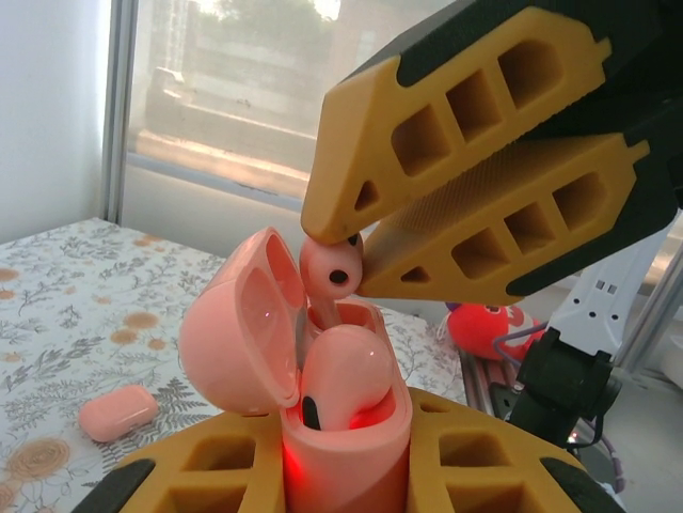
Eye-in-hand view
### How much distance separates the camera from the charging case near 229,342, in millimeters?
57 mm

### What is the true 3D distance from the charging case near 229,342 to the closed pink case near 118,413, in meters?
0.371 m

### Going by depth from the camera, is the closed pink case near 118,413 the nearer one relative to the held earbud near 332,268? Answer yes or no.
No

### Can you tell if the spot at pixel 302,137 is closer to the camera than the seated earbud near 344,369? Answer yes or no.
No

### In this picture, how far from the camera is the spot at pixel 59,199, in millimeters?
746 mm

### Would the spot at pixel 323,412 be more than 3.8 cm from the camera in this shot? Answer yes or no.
Yes

